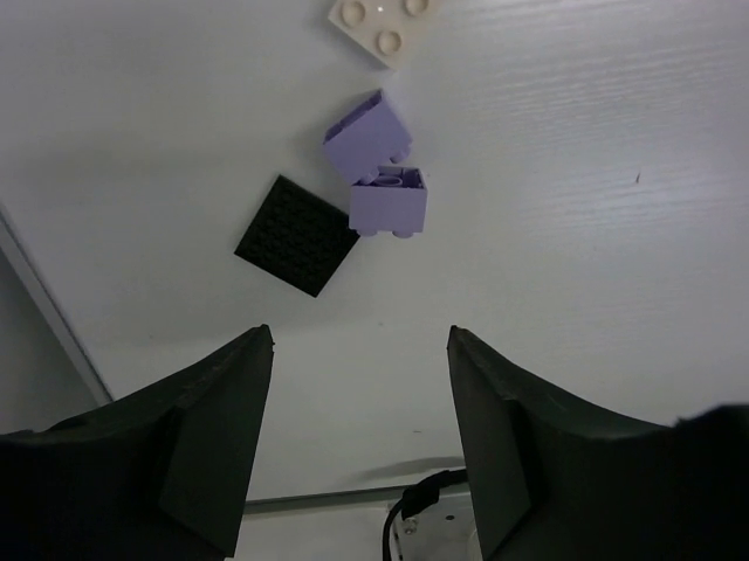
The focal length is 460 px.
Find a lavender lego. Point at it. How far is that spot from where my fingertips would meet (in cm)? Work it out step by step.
Where the fingertips would meet: pixel (358, 338), depth ≈ 14.9 cm
Lavender lego: pixel (370, 139), depth ≈ 17.6 cm
Ahead = object depth - fingertip depth = 17.6 - 14.9 = 2.7 cm
Right of the fingertips ≈ 0.3 cm
Down from the fingertips ≈ -7.3 cm
Straight-line distance = √(ahead² + right² + down²) = √(2.7² + 0.3² + (-7.3)²) = 7.8 cm
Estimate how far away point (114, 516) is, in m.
0.063
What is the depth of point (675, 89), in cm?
19.6
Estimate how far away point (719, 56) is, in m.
0.190
